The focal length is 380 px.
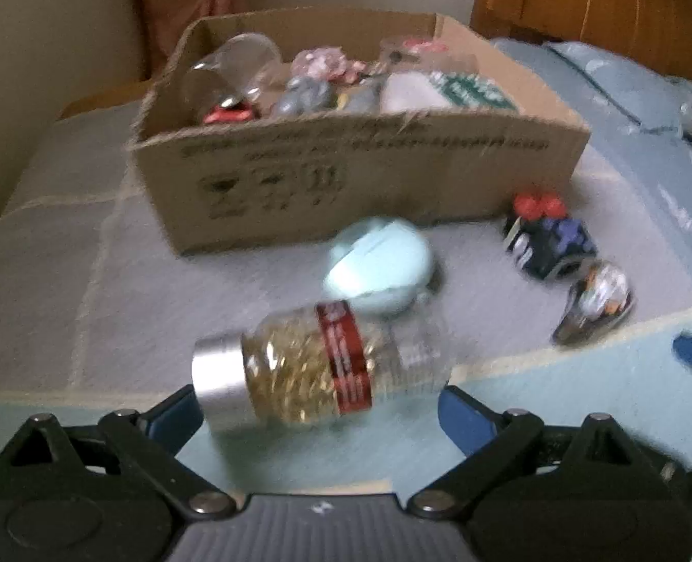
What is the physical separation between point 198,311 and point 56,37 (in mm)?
504

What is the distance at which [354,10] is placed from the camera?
1.011 feet

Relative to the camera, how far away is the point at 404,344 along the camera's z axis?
13.4 centimetres

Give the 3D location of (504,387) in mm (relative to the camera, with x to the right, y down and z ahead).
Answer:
(77, 50, 169)

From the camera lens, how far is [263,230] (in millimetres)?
198

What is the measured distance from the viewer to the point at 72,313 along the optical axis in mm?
172

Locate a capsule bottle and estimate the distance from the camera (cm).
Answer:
[321, 364], 12.5 cm

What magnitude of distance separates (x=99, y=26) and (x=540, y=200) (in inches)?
28.23

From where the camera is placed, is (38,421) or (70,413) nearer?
(38,421)

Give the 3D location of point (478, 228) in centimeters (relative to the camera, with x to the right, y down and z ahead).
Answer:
(8.3, -3.3, 22.9)

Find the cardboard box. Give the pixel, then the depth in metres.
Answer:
(351, 180), 0.183 metres

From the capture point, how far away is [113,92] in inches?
12.87

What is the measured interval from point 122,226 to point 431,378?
0.201 metres

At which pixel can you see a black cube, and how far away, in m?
(549,249), 0.192 m

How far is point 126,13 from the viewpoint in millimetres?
554

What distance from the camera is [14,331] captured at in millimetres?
159

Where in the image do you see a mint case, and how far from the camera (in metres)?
[377,270], 0.177 metres

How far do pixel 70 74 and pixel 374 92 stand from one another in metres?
0.493

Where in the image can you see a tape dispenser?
(592, 304)

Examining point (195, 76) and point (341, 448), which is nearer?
point (341, 448)

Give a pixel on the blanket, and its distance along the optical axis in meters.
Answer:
(44, 283), 0.180 meters

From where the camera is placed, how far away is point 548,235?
0.195 m

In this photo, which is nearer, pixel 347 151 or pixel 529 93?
pixel 347 151
